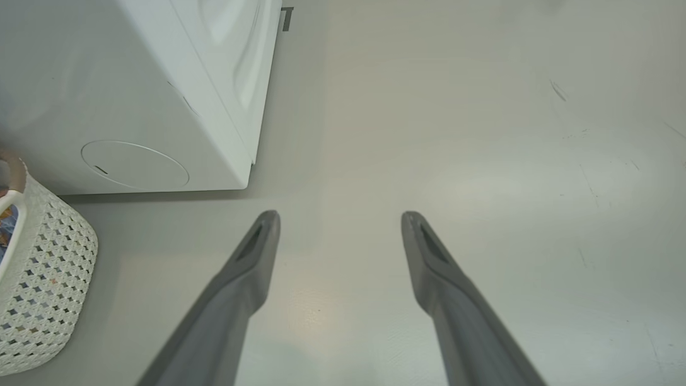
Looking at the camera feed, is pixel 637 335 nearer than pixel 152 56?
No

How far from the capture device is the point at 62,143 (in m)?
0.298

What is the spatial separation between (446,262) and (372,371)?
10.58 inches

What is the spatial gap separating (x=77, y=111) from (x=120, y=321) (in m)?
0.238

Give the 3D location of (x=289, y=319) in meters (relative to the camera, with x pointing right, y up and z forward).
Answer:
(-0.063, -0.142, 0.336)

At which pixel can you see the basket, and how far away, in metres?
[38, 280], 0.277 metres

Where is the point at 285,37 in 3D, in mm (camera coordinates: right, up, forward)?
(-118, 309, 635)

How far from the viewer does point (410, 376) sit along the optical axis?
30.3cm

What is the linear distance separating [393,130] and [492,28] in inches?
12.63

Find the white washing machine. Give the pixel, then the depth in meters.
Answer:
[133,91], 0.249 meters

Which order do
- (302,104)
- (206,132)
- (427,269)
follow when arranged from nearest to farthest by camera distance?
(427,269), (206,132), (302,104)

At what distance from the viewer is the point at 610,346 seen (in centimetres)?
31.1

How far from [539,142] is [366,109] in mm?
255

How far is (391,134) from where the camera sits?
48.0cm

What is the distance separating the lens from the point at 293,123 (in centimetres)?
50.2

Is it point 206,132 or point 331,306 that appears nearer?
point 206,132

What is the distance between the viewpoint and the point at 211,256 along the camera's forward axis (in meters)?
0.378

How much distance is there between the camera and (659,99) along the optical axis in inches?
19.59

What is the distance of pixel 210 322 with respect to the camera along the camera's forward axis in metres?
0.065
